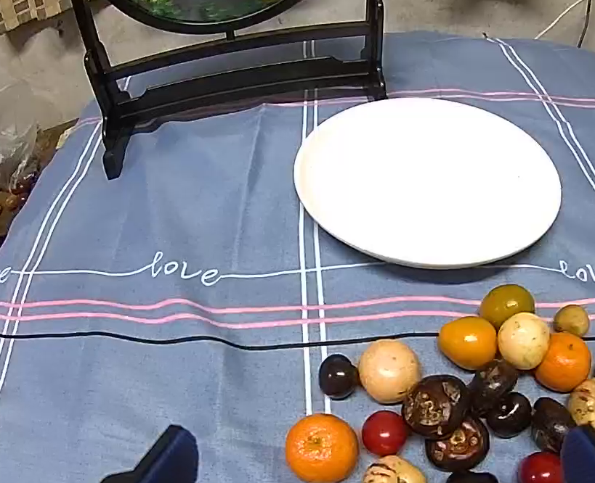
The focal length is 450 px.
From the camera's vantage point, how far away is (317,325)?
0.34m

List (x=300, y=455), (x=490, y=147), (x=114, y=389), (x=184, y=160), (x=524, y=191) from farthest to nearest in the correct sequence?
(x=184, y=160) → (x=490, y=147) → (x=524, y=191) → (x=114, y=389) → (x=300, y=455)

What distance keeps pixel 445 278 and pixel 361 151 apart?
178 millimetres

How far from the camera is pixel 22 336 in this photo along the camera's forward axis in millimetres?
367

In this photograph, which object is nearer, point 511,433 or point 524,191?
point 511,433

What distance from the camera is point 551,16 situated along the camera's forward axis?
1.00 metres

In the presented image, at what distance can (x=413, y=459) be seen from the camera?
0.857 feet

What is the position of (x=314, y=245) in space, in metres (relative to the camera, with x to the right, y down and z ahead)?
(0.015, 0.003, 0.397)

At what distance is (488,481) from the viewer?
22.3 centimetres

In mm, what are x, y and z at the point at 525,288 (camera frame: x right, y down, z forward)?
(189, 36, 336)

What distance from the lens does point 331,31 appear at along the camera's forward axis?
0.50 metres

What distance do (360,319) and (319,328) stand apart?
33mm

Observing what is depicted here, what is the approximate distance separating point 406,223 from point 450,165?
4.01 inches

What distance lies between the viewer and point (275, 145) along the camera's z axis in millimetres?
506

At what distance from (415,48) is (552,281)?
0.45m

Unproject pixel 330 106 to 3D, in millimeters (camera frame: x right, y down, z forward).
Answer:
(38, -176, 561)

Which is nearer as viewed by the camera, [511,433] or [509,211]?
[511,433]

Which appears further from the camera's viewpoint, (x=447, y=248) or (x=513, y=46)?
(x=513, y=46)

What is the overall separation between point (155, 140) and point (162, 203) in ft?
0.44

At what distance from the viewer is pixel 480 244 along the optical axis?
36.6 cm

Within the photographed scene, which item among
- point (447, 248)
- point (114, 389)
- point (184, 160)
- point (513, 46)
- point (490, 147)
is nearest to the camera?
point (114, 389)

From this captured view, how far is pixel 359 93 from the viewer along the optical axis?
571mm

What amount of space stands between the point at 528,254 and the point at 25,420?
1.541ft
